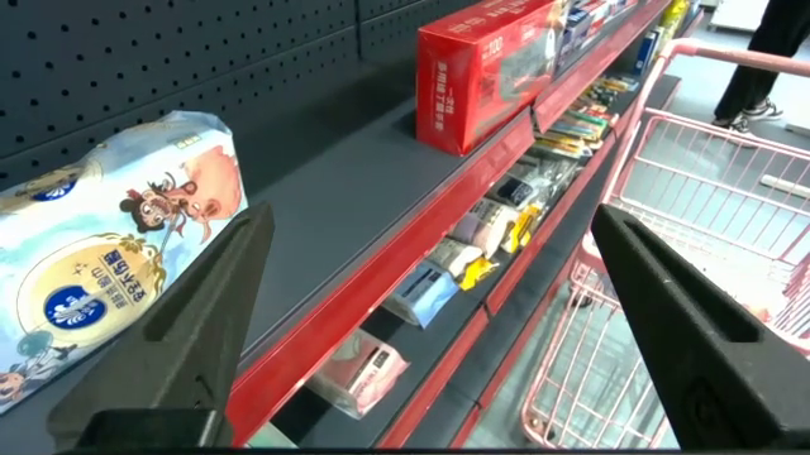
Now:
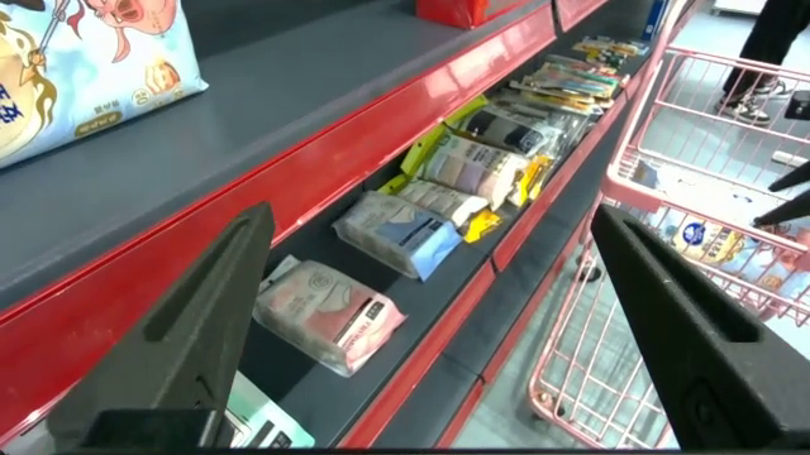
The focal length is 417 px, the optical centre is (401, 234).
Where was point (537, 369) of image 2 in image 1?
[529, 396]
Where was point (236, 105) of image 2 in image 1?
[282, 257]
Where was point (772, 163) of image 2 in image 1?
[759, 186]
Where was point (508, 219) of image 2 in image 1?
[500, 266]
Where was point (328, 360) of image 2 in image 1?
[341, 404]
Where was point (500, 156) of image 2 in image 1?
[493, 208]
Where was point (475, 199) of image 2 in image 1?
[470, 248]
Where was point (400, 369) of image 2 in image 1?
[404, 411]
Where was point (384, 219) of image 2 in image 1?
hidden
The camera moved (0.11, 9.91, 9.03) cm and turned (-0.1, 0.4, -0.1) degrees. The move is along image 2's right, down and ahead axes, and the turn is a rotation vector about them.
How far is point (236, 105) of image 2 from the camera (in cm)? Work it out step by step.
Same point in image 1: (282, 257)
Lens distortion: small
With the camera's turn undone = (282, 257) rotated by (0.1, -0.4, 0.1) degrees = (279, 256)
Parallax in y = 256 - 105 = 151 px
Pixels from centre = 256 - 234 = 22 px
Depth = (focal length · move down - pixels from centre · move ahead) / parallax = (417 · 9.91 - 22 · 9.03) / 151 = (4132.47 - 198.66) / 151 = 3933.81 / 151 = 26.1 cm
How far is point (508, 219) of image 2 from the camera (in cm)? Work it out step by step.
Same point in image 1: (500, 266)
Lens distortion: small
With the camera's turn undone = (500, 266) rotated by (0.1, -0.4, 0.1) degrees = (497, 265)
Parallax in y = 265 - 219 = 46 px
Pixels from centre = 265 - 234 = 31 px
Depth = (focal length · move down - pixels from centre · move ahead) / parallax = (417 · 9.91 - 31 · 9.03) / 46 = (4132.47 - 279.93) / 46 = 3852.54 / 46 = 83.8 cm
